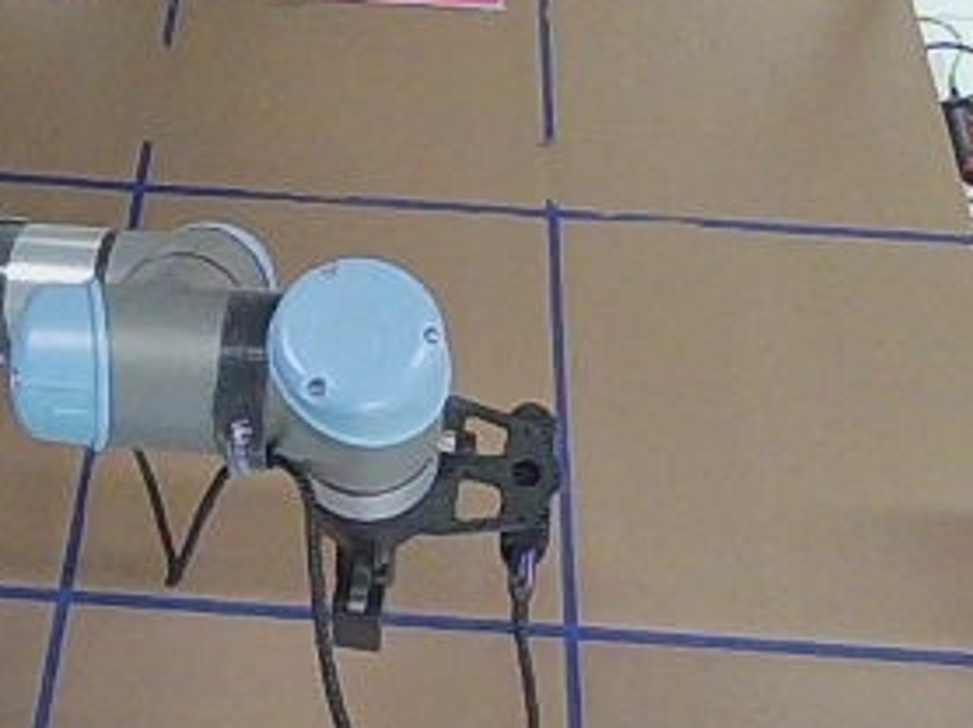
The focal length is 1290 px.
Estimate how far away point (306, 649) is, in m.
0.997
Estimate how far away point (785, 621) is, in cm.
100.9
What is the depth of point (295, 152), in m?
1.275
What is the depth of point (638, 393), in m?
1.125
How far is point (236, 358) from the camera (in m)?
0.558
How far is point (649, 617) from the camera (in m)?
1.010
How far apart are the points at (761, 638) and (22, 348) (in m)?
0.693
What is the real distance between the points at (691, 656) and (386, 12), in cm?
71.8
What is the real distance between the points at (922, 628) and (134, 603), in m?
0.614
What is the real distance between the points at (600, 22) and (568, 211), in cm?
25.6
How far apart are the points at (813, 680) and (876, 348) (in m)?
0.314
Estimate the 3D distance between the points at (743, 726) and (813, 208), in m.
0.503
